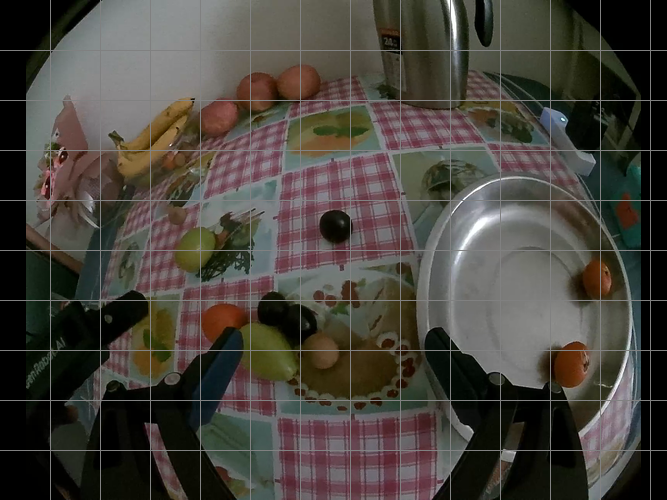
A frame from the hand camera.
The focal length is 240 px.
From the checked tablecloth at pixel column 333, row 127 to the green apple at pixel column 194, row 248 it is 221 mm.
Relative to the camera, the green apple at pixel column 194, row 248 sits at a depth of 210 mm.
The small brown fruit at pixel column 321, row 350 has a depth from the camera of 153 mm.
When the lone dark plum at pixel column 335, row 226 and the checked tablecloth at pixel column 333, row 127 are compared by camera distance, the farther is the checked tablecloth.
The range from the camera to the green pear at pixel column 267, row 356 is 149 mm.
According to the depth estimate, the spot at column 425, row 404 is 138 mm from the camera.
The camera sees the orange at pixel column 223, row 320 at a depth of 166 mm.
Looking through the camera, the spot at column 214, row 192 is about 280 mm away.
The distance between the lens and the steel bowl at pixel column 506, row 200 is 163 mm.
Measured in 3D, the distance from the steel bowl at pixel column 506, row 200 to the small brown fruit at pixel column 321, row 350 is 199 mm.
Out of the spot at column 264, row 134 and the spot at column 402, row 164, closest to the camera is the spot at column 402, row 164.
